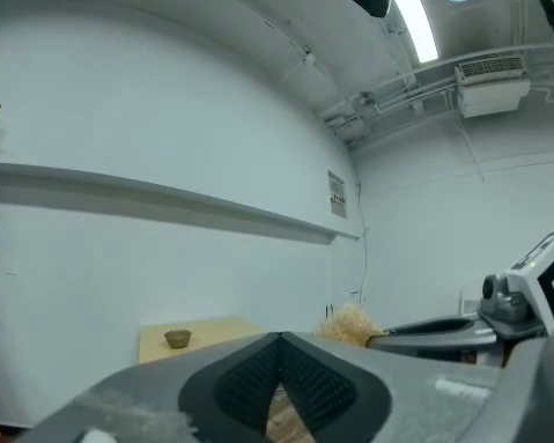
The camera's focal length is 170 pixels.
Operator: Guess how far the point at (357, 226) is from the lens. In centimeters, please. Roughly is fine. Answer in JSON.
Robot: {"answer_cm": 232}
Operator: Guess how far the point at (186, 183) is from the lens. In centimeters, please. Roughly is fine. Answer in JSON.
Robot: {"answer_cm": 88}
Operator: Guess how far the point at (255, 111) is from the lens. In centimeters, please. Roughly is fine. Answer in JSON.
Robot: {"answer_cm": 136}
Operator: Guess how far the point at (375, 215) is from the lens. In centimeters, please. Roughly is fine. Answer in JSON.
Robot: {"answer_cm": 230}
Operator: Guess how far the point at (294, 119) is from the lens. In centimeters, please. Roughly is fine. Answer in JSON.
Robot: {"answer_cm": 175}
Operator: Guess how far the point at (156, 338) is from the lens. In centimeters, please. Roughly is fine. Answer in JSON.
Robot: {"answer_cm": 57}
